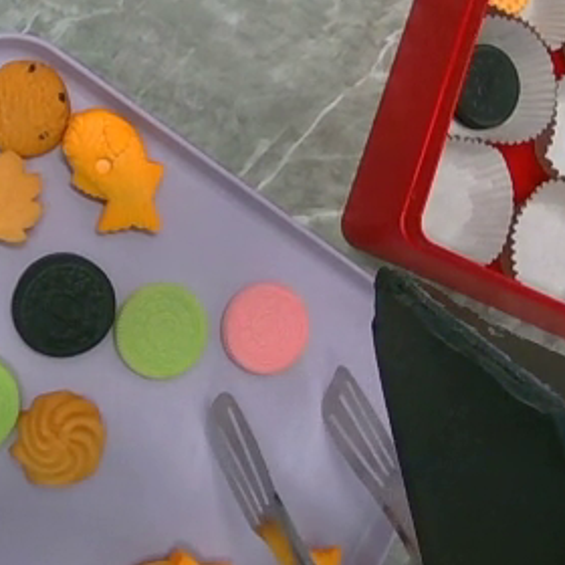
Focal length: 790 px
Which direction, right or left, gets the pink disc over to the black cookie at (65, 301)? left
If you use the pink disc as a reference, is the orange cookie at (25, 109) on the left or the right in the photo? left
From the camera's view, to reach the orange swirl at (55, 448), which way must the pink disc travel horizontally? left
Is the orange swirl narrow enough to fit between the fingers when they open to 0.9 in? no
